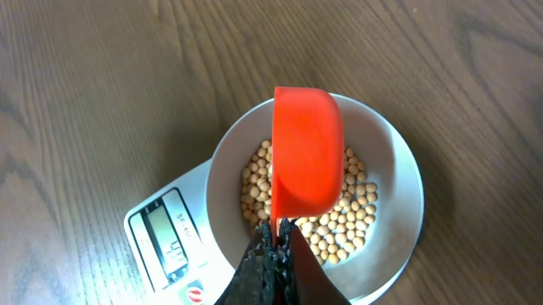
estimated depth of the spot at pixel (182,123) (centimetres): 27.1
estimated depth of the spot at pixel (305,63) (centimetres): 26.9
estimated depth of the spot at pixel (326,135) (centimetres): 9.8
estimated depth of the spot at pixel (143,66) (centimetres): 29.7
